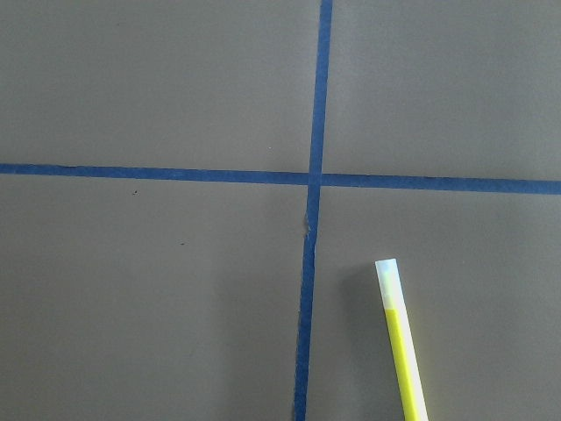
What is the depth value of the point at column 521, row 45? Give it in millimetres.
roughly 309mm
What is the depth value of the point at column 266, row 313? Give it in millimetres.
roughly 326mm
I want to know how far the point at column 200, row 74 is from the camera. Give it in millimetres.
roughly 358mm
